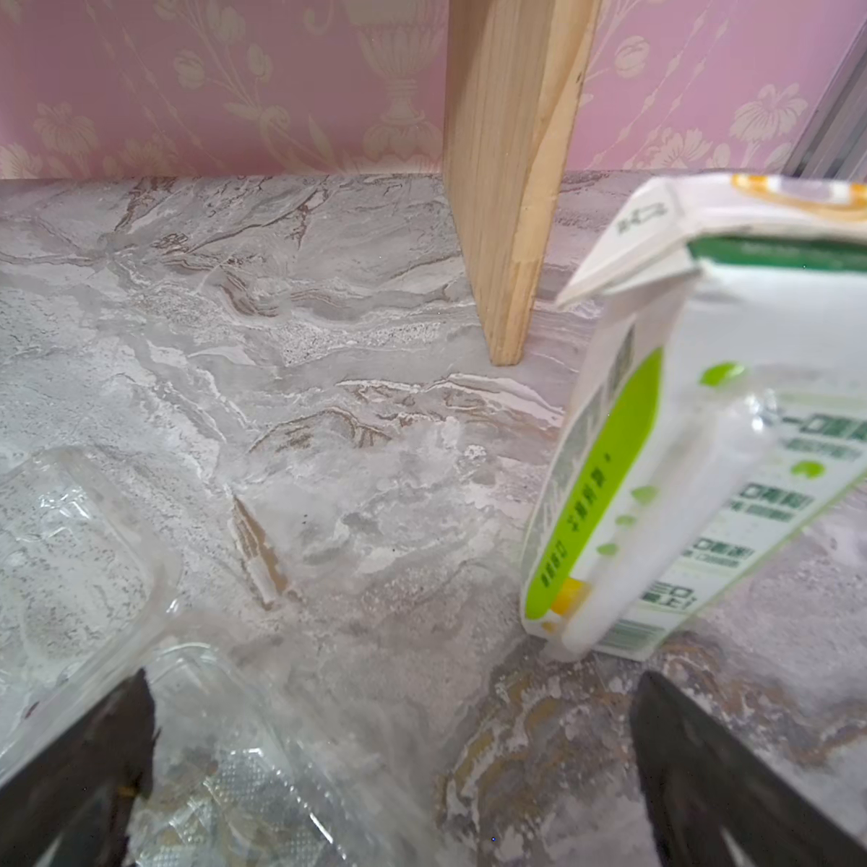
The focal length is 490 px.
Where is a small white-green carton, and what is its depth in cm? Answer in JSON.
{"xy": [814, 317], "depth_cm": 6.3}
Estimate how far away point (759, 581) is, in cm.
18.2
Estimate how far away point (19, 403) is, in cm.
25.1
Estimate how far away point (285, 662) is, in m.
0.171
